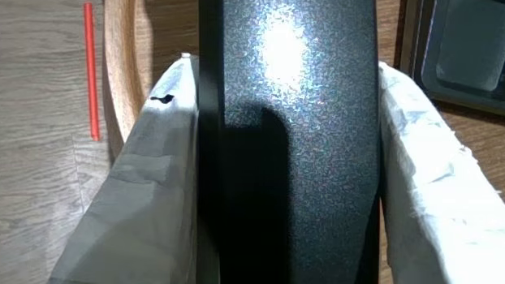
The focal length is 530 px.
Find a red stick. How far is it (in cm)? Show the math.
Position in the image: (88, 7)
Opposite edges: (87, 2), (95, 140)
Size in pixels = sqrt((95 - 87)^2 + (140 - 2)^2) = 138 px
Real size ≈ 23.8 cm
Distance from the camera = focal length * real size / size in pixels = 530 * 23.8 / 138 = 91.4 cm
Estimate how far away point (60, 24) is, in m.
0.86
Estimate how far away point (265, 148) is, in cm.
8.9
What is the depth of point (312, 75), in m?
0.09
